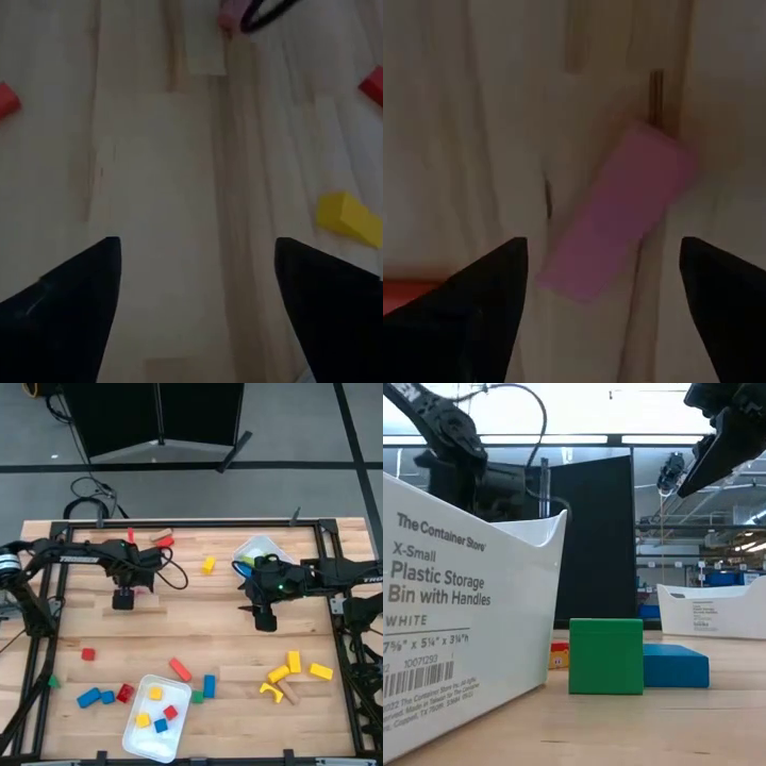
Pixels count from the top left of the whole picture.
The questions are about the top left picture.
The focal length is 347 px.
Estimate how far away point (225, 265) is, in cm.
28.9
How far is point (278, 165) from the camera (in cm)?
33.3
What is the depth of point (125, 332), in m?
0.26
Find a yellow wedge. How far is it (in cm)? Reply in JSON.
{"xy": [348, 217], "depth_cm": 29.7}
